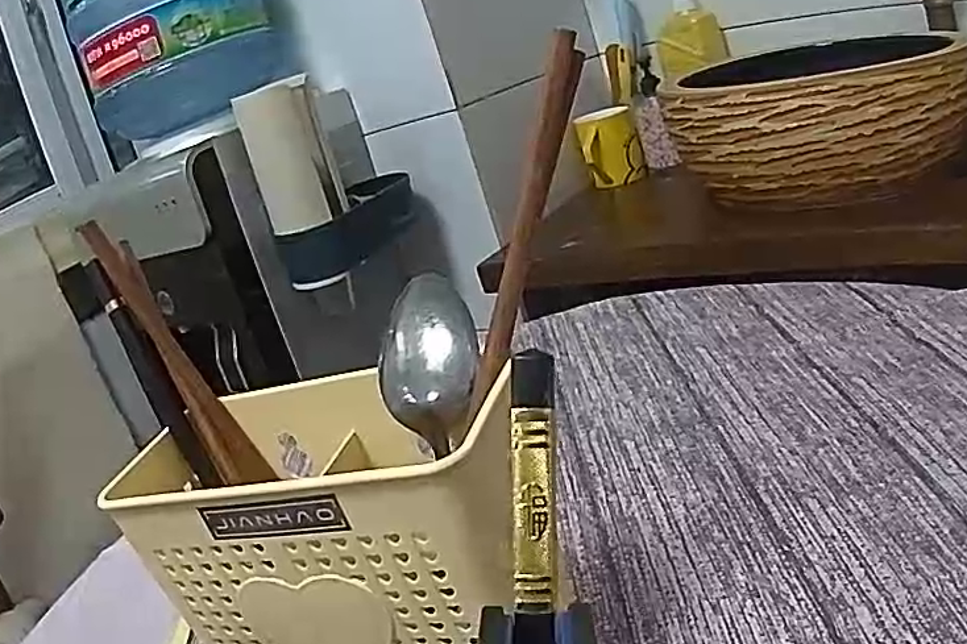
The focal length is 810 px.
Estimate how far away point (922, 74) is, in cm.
66.5
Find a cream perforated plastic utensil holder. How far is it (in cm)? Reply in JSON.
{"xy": [319, 574], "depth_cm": 23.8}
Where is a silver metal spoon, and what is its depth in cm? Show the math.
Location: (427, 364)
Edge pixels: (415, 432), (445, 274)
Apparent span = sqrt((445 - 415)^2 + (432 - 274)^2) = 161 px
Physical span ≈ 5.6 cm
Depth = focal length * physical span / apparent span = 810 * 5.6 / 161 = 28.2 cm
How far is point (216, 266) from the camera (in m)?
0.85
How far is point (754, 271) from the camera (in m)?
0.77
